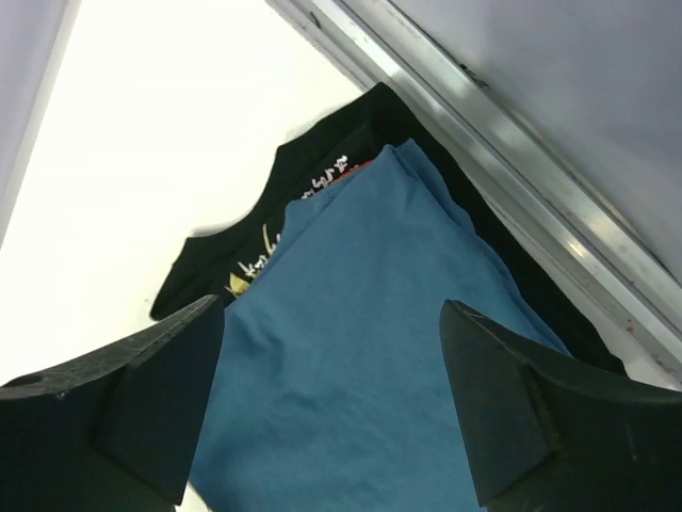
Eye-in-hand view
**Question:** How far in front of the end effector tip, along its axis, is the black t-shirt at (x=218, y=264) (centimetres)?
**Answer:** 12.3 cm

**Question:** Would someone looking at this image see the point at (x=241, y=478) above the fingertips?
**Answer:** no

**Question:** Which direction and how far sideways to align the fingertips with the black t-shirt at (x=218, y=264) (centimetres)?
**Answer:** left 9.2 cm

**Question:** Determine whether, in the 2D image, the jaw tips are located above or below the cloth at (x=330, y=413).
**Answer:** above

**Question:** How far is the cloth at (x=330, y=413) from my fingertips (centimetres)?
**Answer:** 16.2 cm

